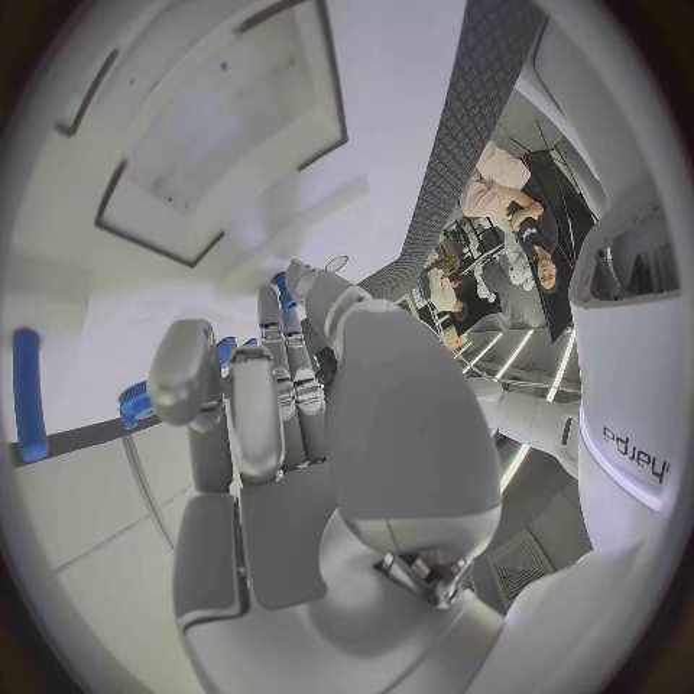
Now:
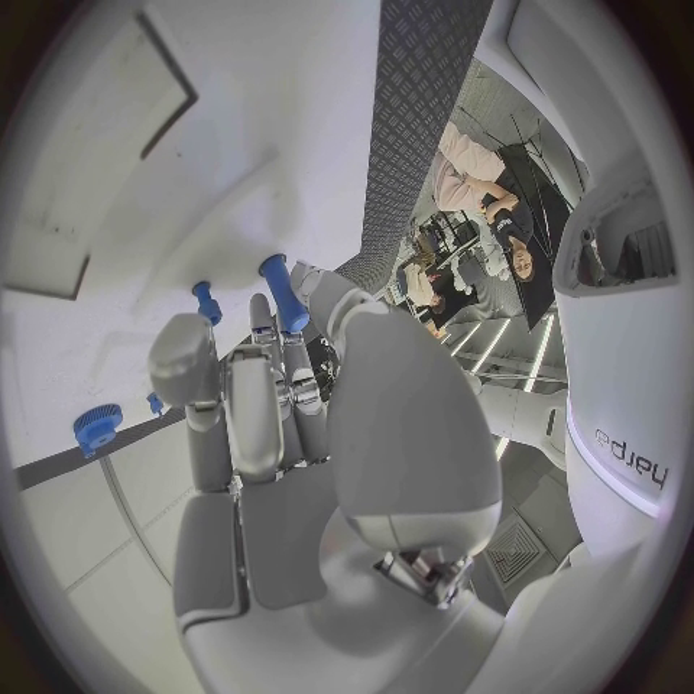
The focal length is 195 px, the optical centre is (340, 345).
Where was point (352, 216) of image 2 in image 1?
[400, 224]
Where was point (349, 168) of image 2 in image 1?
[406, 186]
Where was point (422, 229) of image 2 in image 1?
[447, 233]
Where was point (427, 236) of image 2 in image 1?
[451, 241]
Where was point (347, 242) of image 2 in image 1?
[392, 246]
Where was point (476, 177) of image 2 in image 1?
[502, 184]
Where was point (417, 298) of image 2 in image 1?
[439, 303]
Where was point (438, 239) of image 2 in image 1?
[463, 244]
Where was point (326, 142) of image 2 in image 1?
[395, 165]
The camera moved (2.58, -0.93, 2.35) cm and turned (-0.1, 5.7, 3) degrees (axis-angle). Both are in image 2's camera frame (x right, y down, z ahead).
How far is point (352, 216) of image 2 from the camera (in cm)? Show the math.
Same point in image 1: (400, 224)
Lens distortion: too large to triangulate
Depth by eye: about 15.0 cm
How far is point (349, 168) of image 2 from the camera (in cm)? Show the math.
Same point in image 1: (406, 186)
Lens distortion: too large to triangulate
Depth by eye: about 10.0 cm
